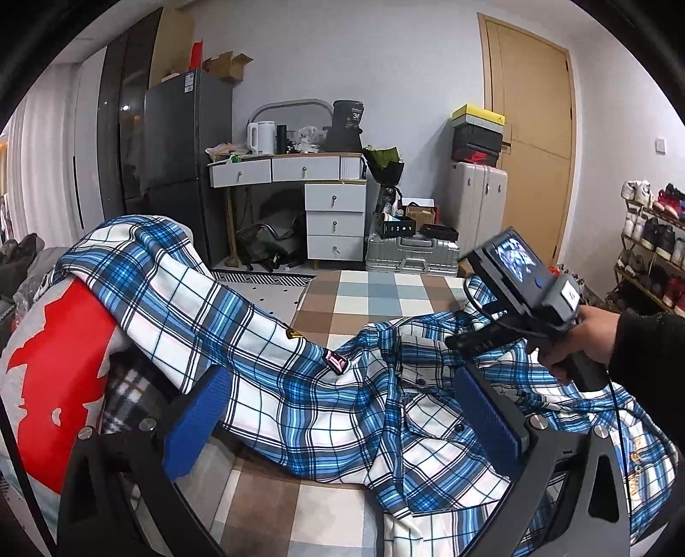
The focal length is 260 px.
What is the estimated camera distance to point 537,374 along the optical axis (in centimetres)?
23.7

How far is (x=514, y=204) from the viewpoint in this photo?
5.261 ft

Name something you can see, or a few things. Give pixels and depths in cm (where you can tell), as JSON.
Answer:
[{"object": "shoe rack", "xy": [656, 244]}, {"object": "checked table", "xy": [368, 295], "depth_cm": 49.0}, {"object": "dark fridge", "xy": [184, 163], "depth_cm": 125.5}]

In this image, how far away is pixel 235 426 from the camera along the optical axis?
161 mm

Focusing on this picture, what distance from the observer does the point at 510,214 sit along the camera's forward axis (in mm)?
1648

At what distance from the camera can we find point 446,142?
4.823 ft

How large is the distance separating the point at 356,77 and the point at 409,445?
1909 millimetres

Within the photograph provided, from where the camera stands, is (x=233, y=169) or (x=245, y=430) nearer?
(x=245, y=430)

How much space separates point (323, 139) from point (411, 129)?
0.624 m

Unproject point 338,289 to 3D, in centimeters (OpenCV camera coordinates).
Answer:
(-0.6, -0.6, 50.8)

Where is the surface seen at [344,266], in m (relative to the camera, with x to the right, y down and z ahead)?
(0.021, -0.151, 1.538)

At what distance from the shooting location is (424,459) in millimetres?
204

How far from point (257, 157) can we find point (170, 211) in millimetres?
699

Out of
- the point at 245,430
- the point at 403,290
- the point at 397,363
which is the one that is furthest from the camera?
the point at 403,290

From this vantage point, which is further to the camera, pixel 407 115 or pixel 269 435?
pixel 407 115

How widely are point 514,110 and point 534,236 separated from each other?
1.001m

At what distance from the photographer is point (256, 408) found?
0.181m

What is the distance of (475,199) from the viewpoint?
1.204m
